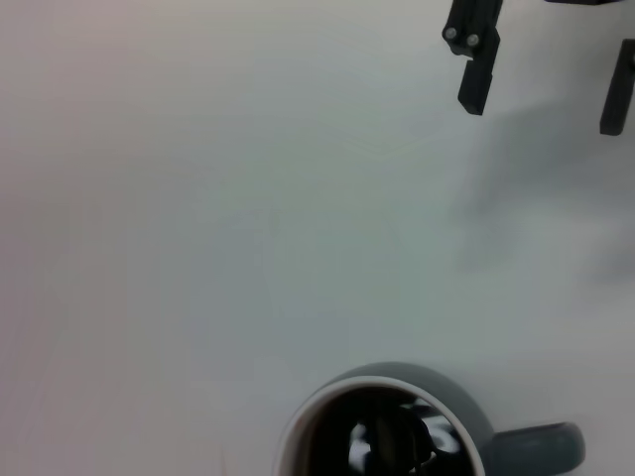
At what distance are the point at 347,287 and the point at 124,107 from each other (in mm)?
193

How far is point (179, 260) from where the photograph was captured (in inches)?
14.25

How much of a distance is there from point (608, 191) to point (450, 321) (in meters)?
0.101

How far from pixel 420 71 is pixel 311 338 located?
0.532 feet

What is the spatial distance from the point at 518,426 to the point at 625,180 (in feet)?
0.432

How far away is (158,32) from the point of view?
15.80 inches

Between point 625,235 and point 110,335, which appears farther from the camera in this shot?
point 110,335

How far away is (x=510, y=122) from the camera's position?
1.060 ft

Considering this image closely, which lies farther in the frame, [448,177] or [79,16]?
[79,16]

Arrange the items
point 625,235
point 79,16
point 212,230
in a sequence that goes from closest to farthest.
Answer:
point 625,235, point 212,230, point 79,16

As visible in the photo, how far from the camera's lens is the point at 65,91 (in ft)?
1.355

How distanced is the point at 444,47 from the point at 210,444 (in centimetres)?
25.6

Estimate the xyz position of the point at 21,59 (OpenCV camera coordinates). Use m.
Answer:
(-0.204, -0.128, 0.430)

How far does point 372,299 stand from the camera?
1.063 ft

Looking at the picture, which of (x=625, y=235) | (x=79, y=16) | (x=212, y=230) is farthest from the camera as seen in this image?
(x=79, y=16)

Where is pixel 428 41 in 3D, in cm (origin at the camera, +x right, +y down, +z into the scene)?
(6.7, -11.4, 34.6)

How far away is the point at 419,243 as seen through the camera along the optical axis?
1.060ft

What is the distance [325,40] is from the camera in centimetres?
36.5

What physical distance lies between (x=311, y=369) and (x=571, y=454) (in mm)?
130

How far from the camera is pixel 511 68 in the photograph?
32.9 cm

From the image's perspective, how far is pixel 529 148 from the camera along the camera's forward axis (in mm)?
318

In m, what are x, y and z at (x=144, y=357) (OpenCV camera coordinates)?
(-0.097, 0.068, 0.355)

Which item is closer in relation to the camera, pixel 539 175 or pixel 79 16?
pixel 539 175
